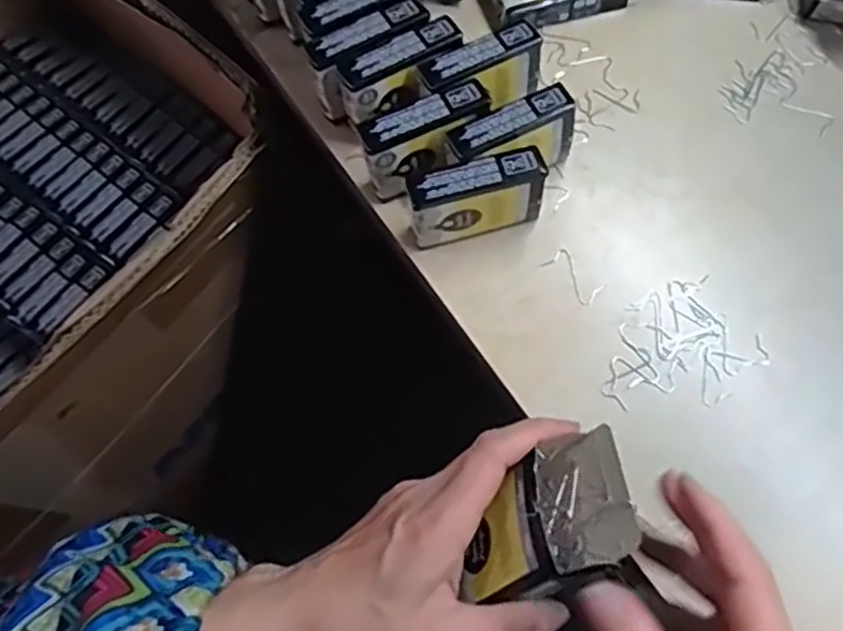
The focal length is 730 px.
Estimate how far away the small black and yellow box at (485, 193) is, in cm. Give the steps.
Edges: (410, 214), (545, 180)
Actual size ~ 7.6 cm
Size in the image = sqrt((545 - 410)**2 + (214 - 180)**2) = 139 px
Distance = focal length * actual size / size in the image = 730 * 7.6 / 139 = 39.9 cm
